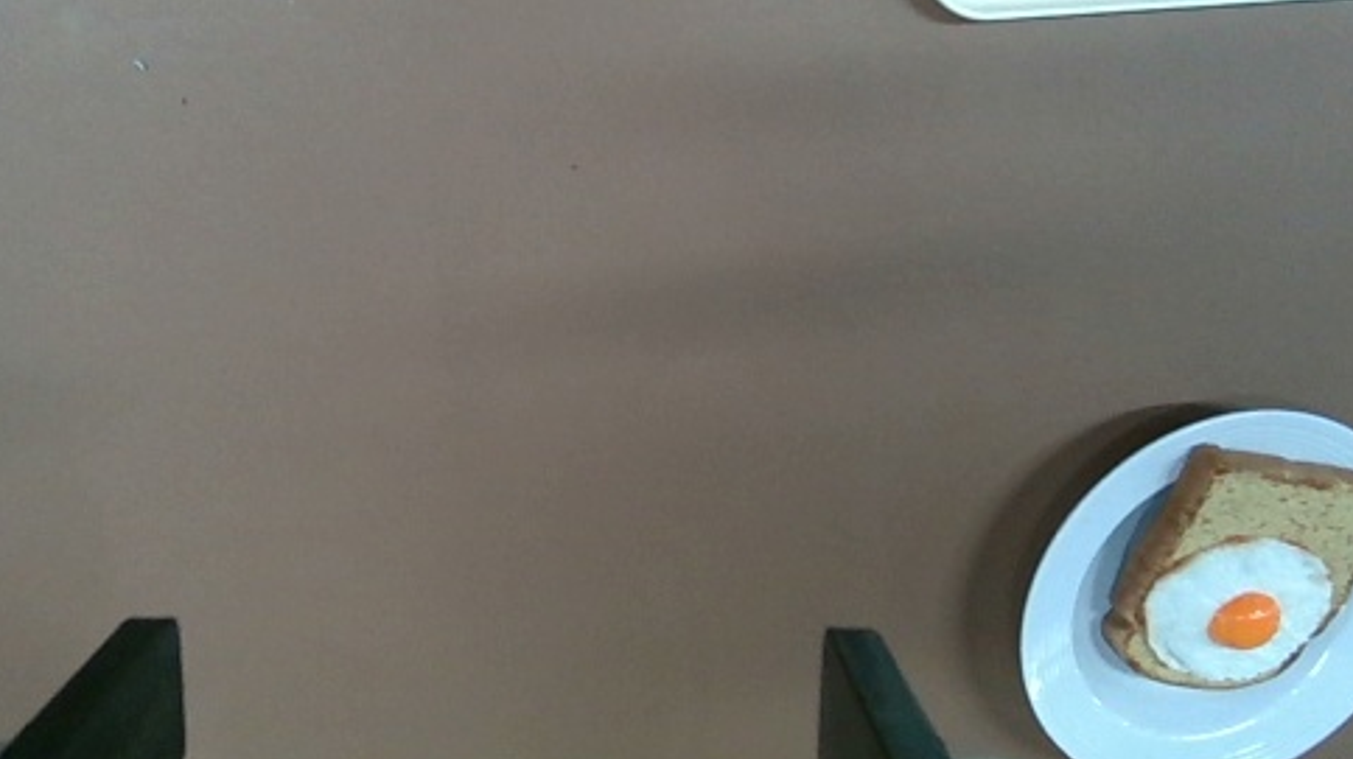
Width-wise, the fried egg comes in at 9.6 cm.
In camera coordinates, the bread has a depth of 51.7 cm.
The fried egg is at a depth of 54.0 cm.
